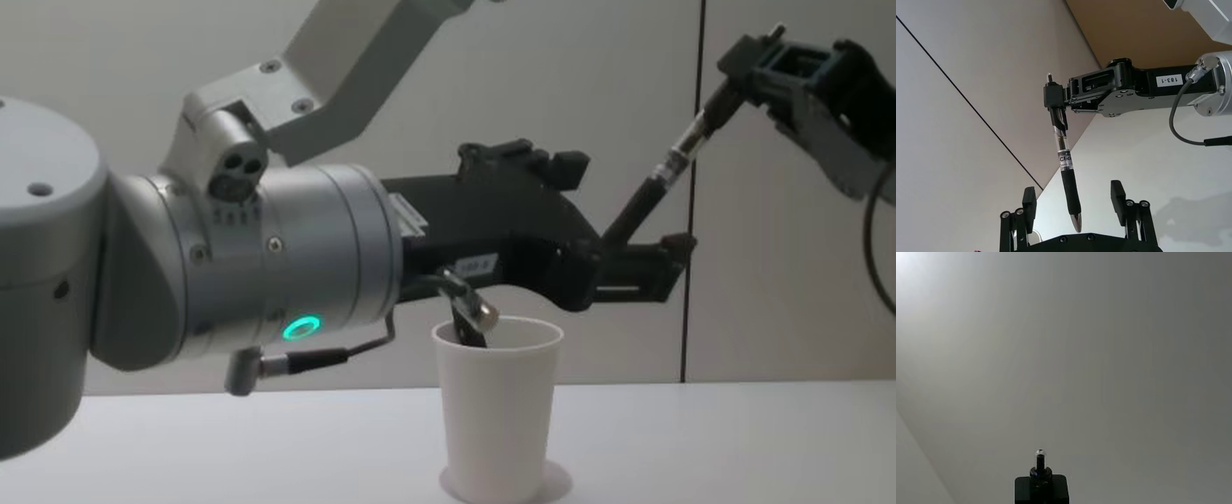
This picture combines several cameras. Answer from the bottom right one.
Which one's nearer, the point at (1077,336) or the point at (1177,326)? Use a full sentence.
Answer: Of the point at (1177,326) and the point at (1077,336), the one nearer the lens is the point at (1177,326).
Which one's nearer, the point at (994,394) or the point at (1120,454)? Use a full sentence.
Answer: Of the point at (1120,454) and the point at (994,394), the one nearer the lens is the point at (1120,454).
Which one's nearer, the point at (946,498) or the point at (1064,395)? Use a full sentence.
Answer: Of the point at (1064,395) and the point at (946,498), the one nearer the lens is the point at (1064,395).
